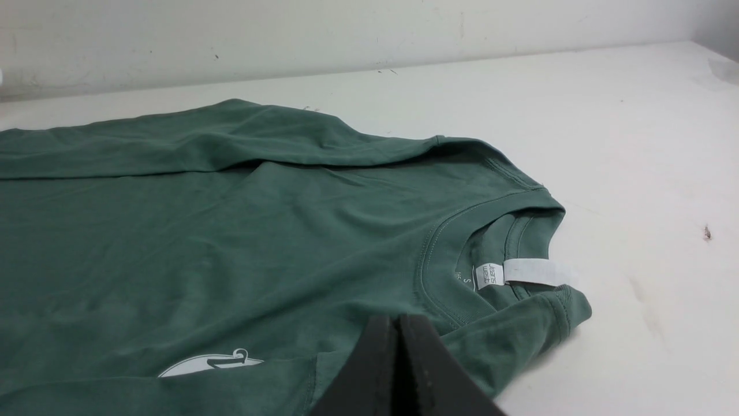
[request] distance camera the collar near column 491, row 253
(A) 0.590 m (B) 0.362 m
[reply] (B) 0.362 m
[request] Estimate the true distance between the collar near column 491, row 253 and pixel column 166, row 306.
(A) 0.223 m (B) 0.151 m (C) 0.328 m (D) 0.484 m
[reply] (A) 0.223 m
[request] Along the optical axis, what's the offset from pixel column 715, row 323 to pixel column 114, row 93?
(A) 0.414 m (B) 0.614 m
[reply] (A) 0.414 m
